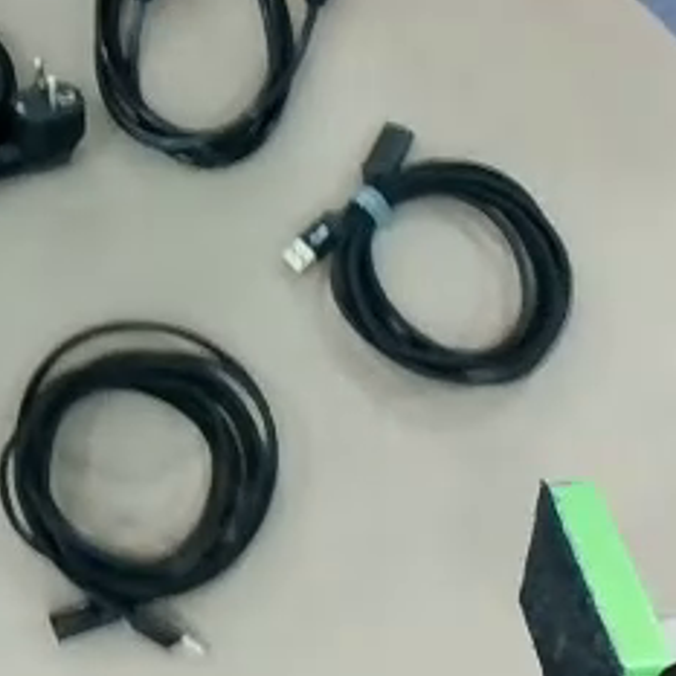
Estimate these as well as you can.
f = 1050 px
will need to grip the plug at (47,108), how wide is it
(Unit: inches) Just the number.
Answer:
1.4
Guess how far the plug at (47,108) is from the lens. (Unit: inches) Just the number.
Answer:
19.7
